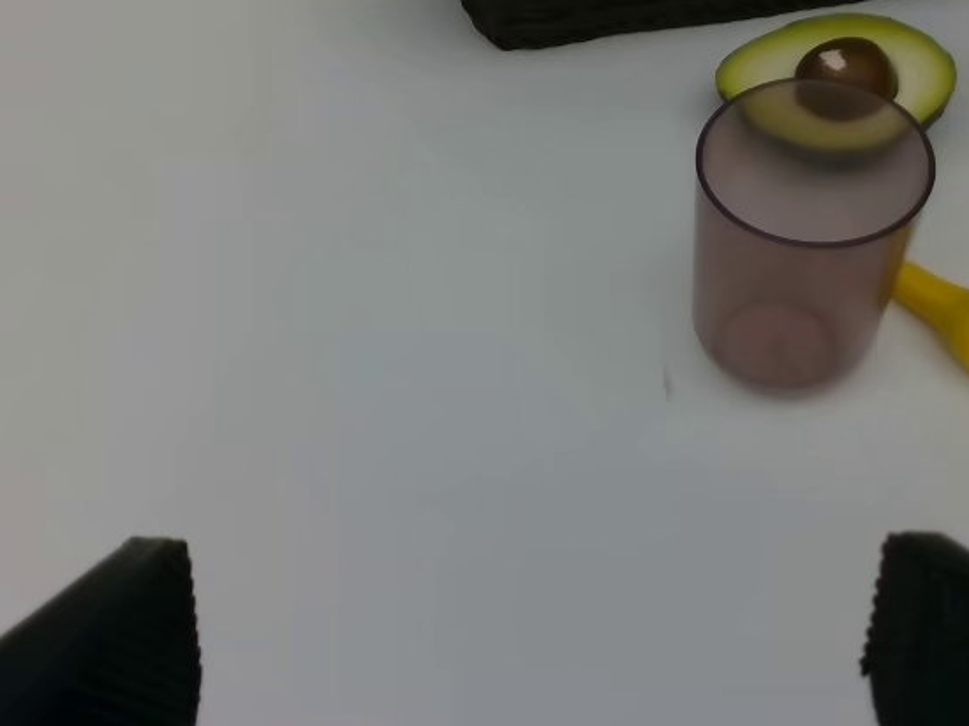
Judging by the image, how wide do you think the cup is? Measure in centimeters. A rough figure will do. 7 centimetres
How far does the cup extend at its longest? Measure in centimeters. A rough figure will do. 10 centimetres
